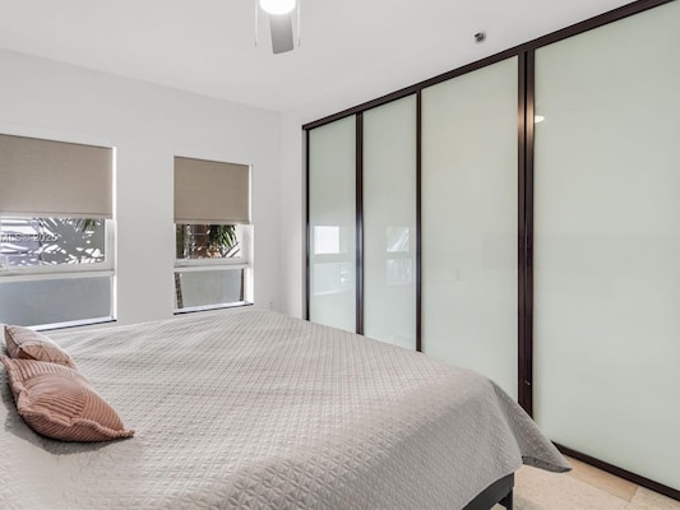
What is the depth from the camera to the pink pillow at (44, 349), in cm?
136.0
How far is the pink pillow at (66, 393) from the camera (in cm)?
105.1
